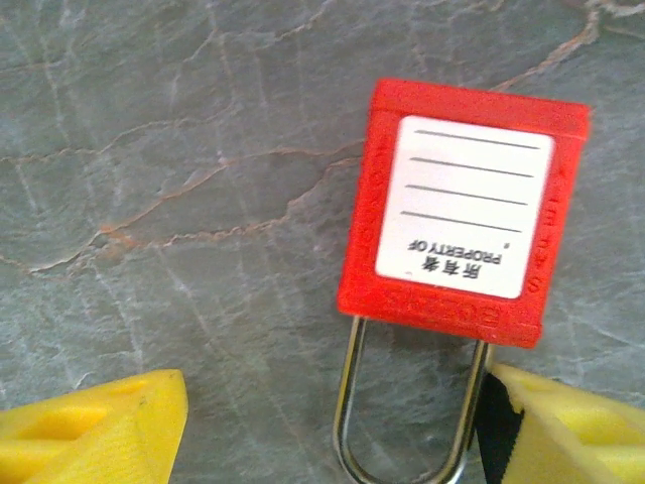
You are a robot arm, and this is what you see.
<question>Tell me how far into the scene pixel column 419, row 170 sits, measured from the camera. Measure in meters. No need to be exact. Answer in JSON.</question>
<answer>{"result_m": 0.07}</answer>
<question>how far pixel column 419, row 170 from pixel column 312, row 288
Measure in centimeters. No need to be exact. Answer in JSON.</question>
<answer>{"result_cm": 4}</answer>
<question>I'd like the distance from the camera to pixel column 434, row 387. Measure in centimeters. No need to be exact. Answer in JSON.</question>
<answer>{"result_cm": 10}</answer>
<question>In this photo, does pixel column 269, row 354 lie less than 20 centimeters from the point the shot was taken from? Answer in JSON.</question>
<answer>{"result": true}</answer>
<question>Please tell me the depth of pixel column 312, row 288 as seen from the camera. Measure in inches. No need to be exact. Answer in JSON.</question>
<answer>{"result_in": 4}</answer>
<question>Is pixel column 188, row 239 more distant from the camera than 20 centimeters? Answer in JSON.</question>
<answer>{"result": false}</answer>
